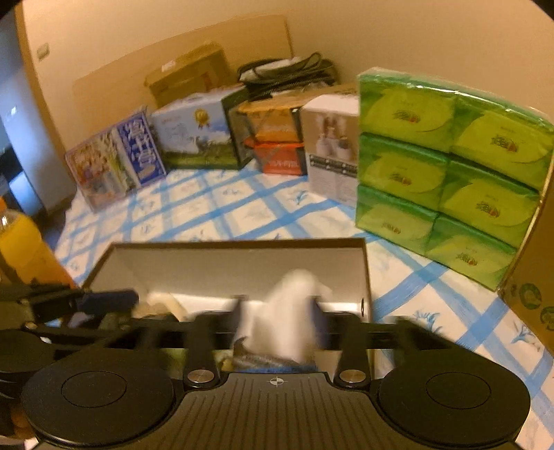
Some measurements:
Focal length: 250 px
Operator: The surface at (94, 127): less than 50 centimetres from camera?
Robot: No
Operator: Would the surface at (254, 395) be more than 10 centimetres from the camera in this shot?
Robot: No
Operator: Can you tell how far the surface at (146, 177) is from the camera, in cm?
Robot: 70.9 centimetres
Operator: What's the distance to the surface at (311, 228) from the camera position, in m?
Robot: 0.441 metres
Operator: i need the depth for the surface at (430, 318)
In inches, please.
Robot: 10.9 inches
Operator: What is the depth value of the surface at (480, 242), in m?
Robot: 0.264 metres
